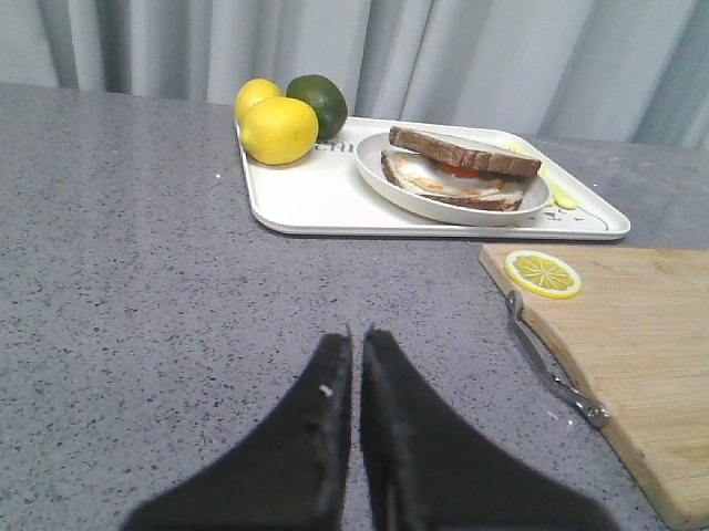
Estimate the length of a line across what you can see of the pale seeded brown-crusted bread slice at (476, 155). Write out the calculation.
True size: about 14.9 cm
Edges: (389, 134), (537, 171)
Size in pixels = sqrt((537 - 389)^2 + (171 - 134)^2) = 153 px
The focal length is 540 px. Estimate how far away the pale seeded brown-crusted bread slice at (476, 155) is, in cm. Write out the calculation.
Distance = focal length * true size / size in pixels = 540 * 14.9 / 153 = 52.6 cm
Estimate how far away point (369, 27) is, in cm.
67.6
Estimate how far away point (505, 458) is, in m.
0.072
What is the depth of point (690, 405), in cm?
32.4
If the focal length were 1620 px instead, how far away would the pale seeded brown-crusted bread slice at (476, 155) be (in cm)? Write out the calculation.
Distance = focal length * true size / size in pixels = 1620 * 14.9 / 153 = 157.8 cm
